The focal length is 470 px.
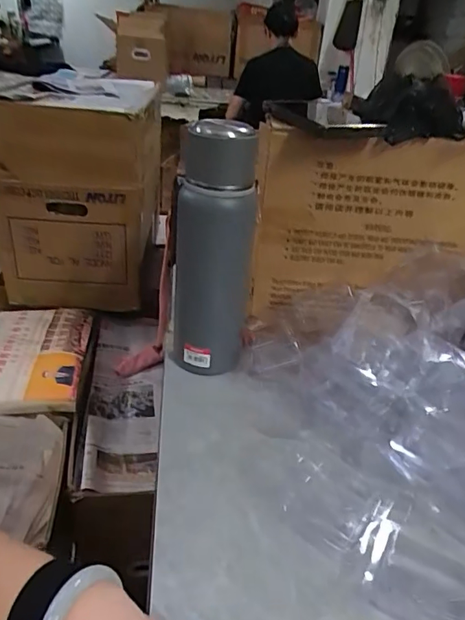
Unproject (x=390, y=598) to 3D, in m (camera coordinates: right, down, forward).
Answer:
(0.117, 0.215, 0.352)

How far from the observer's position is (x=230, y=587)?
0.351 m

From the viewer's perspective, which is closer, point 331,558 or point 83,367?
point 331,558

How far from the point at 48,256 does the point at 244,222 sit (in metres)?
0.795

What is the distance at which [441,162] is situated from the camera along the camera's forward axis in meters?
0.511

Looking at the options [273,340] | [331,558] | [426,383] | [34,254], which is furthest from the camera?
[34,254]

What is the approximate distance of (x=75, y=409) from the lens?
94.4cm

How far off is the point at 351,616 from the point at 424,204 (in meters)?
0.416

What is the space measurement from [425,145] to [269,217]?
0.182 m

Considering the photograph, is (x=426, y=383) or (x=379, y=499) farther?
(x=426, y=383)

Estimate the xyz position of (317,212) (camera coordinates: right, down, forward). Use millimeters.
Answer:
(98, -113, 549)

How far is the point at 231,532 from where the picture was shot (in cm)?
38.9

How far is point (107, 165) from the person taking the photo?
3.273 feet

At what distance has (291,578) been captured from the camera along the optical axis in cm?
36.0

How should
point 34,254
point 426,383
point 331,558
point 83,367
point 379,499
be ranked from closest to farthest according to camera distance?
point 331,558 → point 379,499 → point 426,383 → point 83,367 → point 34,254

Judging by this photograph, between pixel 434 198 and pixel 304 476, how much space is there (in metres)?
0.337

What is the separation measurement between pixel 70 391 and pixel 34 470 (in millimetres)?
201

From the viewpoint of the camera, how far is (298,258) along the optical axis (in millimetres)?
581

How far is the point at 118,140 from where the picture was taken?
0.964 m

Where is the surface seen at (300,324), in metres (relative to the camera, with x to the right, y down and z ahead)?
(0.080, 0.017, 0.561)

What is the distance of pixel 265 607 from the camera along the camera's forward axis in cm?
34.0

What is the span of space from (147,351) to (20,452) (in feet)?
1.162
